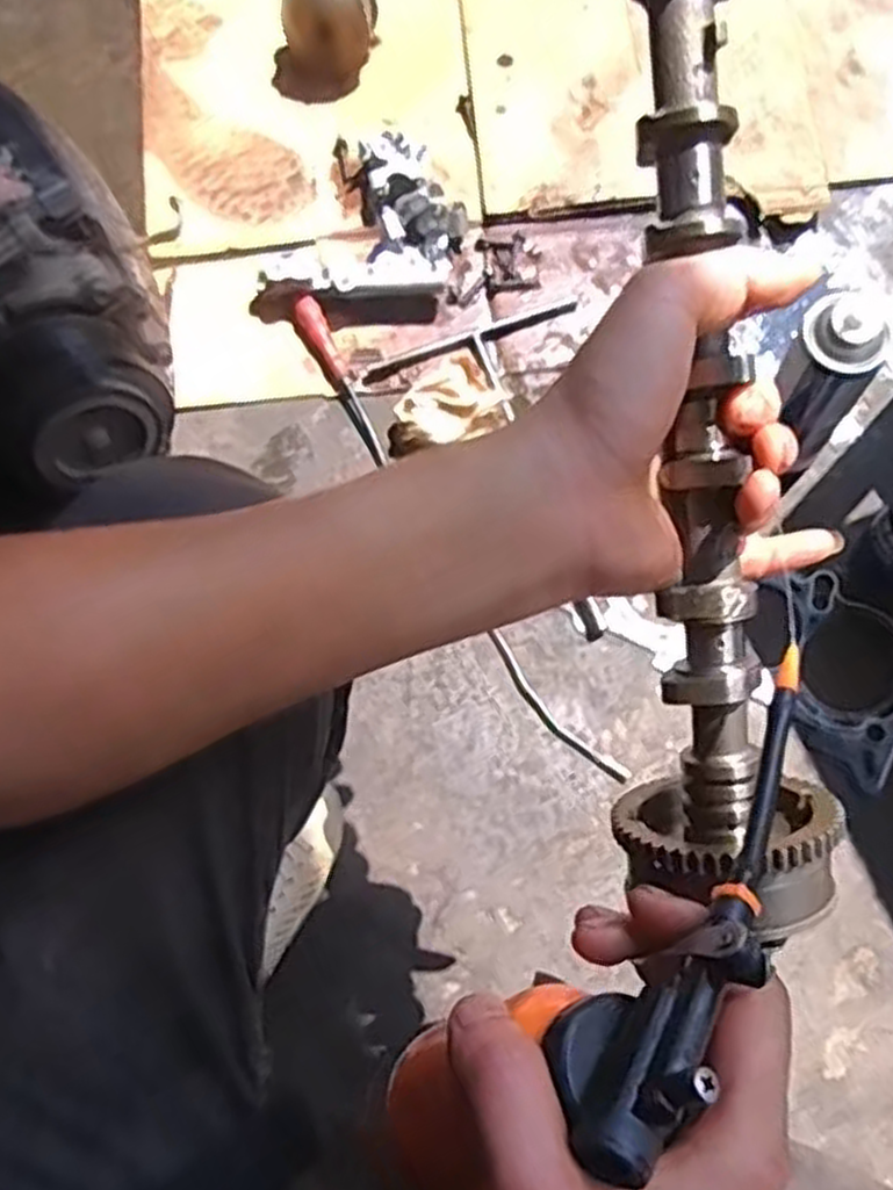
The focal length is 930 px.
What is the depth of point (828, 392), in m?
0.69
